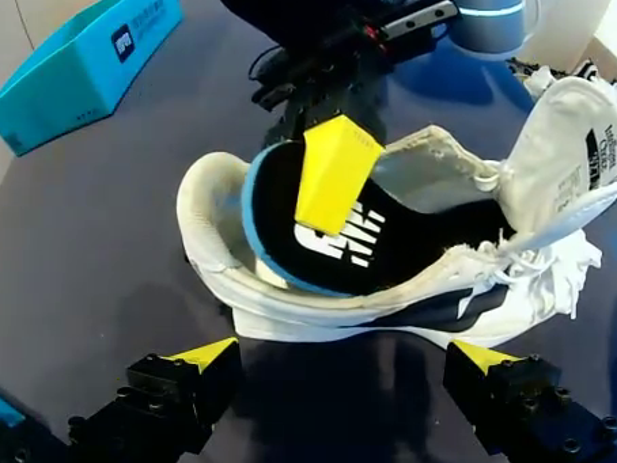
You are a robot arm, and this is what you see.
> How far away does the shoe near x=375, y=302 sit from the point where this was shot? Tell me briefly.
Roughly 0.106m from the viewpoint.
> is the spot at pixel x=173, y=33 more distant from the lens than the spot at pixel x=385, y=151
Yes
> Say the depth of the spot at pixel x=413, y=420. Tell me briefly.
About 0.157m from the camera.
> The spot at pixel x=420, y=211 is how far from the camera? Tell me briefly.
It's about 0.147m away.
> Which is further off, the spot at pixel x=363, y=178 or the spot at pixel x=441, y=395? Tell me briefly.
It would be the spot at pixel x=441, y=395.
